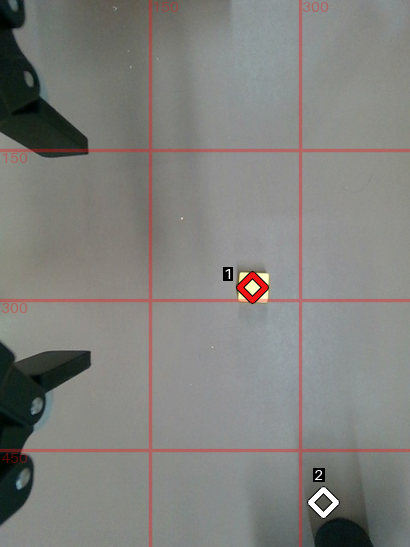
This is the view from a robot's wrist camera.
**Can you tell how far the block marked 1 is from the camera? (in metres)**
0.557

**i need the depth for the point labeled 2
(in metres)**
0.580

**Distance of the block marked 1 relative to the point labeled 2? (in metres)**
0.405

